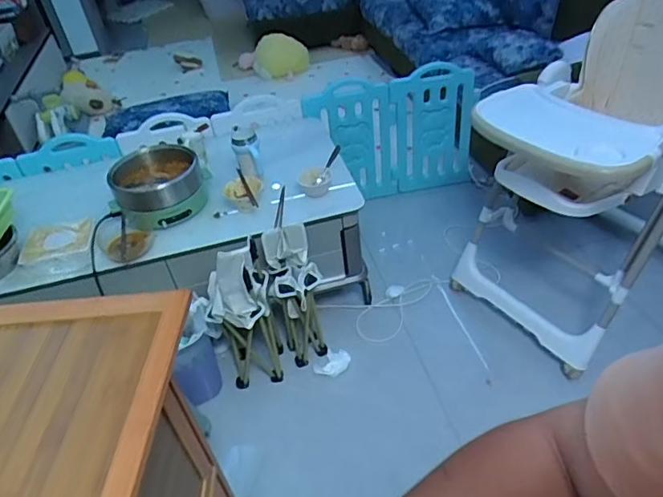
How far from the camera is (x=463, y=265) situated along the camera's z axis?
186.7cm

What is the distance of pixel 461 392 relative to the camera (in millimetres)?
1594

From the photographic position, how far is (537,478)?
32.3 cm

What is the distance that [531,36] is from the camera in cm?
222.9

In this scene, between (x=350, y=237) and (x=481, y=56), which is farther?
(x=481, y=56)

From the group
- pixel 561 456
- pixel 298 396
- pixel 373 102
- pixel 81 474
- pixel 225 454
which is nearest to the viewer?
pixel 561 456

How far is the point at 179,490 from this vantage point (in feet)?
2.074

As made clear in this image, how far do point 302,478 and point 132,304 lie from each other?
1109 millimetres

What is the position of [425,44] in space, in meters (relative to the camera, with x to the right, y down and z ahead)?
(0.475, -1.038, 2.597)

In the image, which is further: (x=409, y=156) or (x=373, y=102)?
(x=409, y=156)

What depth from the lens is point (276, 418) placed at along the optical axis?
155.4 centimetres

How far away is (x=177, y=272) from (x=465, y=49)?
1.829 metres

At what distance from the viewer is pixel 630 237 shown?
186.9 centimetres

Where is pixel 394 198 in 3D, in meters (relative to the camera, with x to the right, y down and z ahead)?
(0.299, -0.238, 2.427)

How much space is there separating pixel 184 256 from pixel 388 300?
0.777m

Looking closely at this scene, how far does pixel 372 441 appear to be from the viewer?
1.514 metres

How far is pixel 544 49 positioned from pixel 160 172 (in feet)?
5.357

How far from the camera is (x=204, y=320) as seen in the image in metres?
1.482

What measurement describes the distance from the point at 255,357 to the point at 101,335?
127.7 cm

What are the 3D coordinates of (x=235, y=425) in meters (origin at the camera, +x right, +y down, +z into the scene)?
(-0.287, 0.529, 1.530)

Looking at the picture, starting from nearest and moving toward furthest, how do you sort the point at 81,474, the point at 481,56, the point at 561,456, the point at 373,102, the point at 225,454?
1. the point at 561,456
2. the point at 81,474
3. the point at 225,454
4. the point at 373,102
5. the point at 481,56

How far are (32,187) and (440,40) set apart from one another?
1988mm

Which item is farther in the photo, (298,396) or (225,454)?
(298,396)
